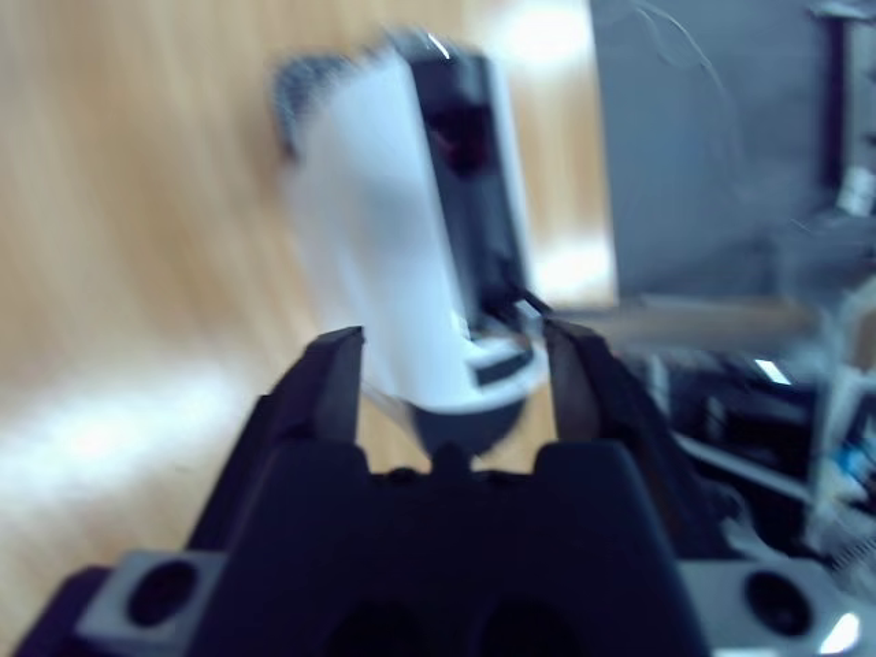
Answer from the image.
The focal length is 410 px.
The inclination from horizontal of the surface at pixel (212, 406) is 0 deg.
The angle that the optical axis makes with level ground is 60 deg.
